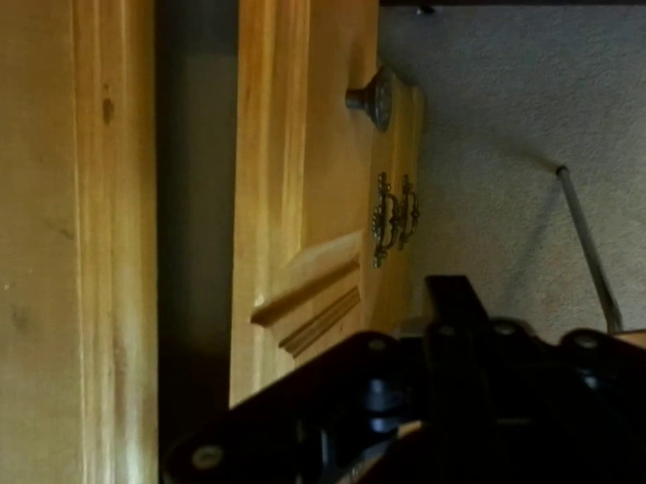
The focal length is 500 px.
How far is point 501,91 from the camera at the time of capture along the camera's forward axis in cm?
79.9

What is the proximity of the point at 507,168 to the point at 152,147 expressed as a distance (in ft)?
2.399

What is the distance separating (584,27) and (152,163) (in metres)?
0.796

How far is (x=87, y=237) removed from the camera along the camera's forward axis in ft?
0.570

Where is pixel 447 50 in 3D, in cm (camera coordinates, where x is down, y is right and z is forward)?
(-31.8, 20.6, 81.9)

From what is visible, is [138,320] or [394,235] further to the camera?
[394,235]

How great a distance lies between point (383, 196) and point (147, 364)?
386 mm

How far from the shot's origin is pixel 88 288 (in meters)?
0.176

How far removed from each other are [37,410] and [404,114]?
0.567 meters

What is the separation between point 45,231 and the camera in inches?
6.95

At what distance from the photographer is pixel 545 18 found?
0.767m

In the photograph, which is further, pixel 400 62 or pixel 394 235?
pixel 400 62

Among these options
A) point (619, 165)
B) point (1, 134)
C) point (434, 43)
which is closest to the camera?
point (1, 134)

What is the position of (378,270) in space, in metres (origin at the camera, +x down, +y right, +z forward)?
(0.033, 0.063, 0.558)

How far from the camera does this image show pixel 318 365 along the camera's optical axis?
0.112 m

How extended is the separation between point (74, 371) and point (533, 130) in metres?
0.780

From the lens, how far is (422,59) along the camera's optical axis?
0.833 meters

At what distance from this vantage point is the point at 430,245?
0.861 m

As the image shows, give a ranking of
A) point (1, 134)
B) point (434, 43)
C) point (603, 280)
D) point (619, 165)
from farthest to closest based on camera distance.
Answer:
point (434, 43) → point (619, 165) → point (603, 280) → point (1, 134)

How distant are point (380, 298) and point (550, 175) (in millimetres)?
401

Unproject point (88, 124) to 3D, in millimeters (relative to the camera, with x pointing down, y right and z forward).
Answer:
(-38, -76, 170)

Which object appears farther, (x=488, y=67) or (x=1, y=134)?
(x=488, y=67)

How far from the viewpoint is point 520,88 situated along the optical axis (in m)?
0.790
